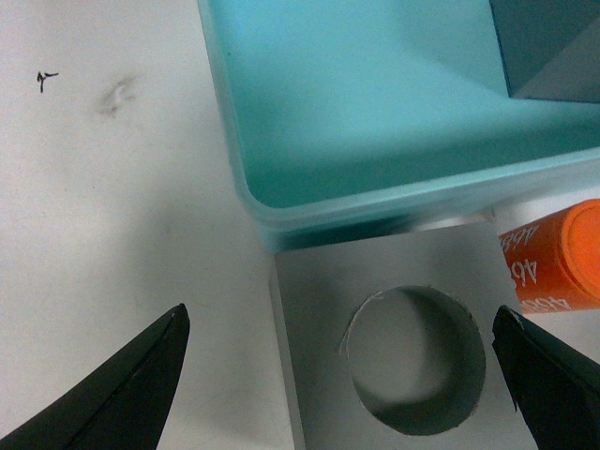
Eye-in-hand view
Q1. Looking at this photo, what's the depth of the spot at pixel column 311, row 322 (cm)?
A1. Approximately 13.0cm

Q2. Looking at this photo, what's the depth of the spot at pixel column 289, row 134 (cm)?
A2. Approximately 23.7cm

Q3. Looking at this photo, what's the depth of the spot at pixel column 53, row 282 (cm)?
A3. Approximately 20.0cm

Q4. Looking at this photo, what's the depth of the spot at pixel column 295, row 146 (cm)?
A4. Approximately 23.5cm

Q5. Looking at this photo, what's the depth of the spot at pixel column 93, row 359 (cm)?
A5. Approximately 19.2cm

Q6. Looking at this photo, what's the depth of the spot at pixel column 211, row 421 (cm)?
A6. Approximately 19.0cm

